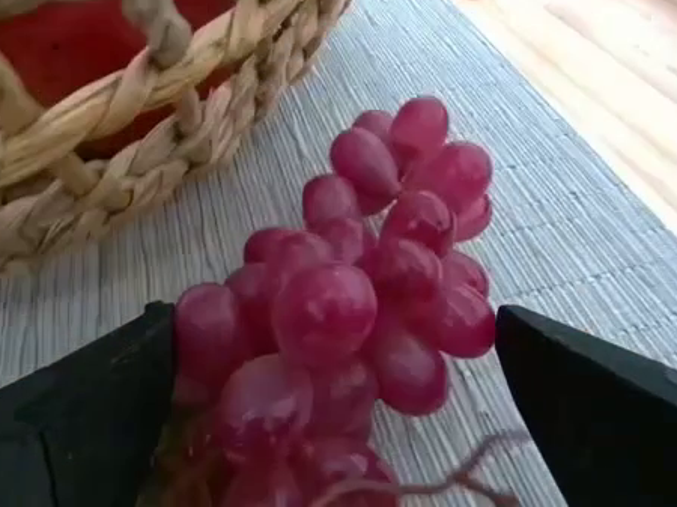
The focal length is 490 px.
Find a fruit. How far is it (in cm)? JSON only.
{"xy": [324, 306], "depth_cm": 8.7}
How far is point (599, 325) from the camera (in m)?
0.154
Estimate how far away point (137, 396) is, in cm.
8.3
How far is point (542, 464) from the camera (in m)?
0.123
